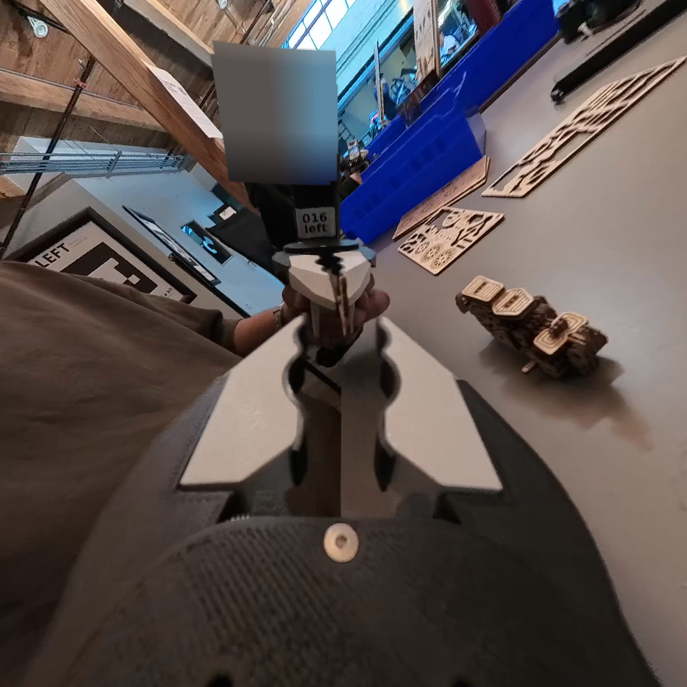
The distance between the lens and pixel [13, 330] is 23 cm.
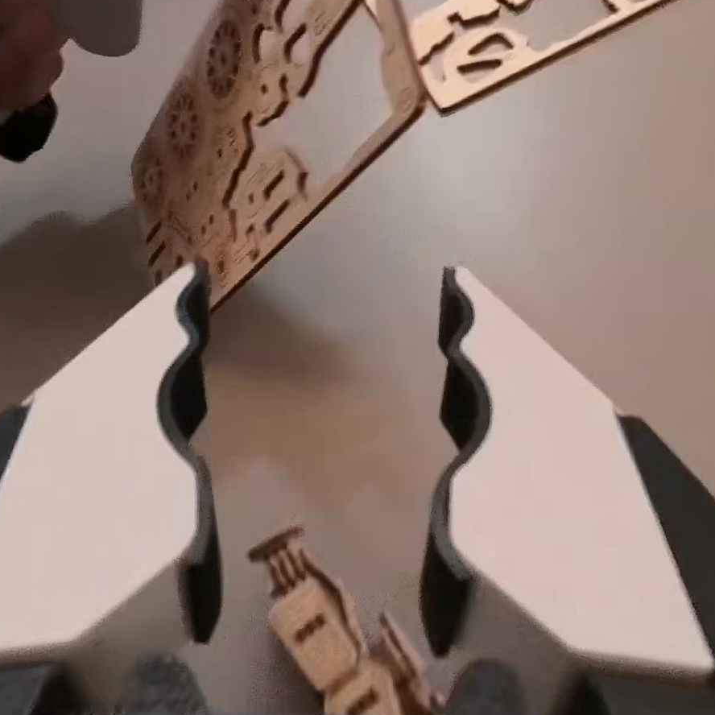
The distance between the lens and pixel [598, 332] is 23 cm.
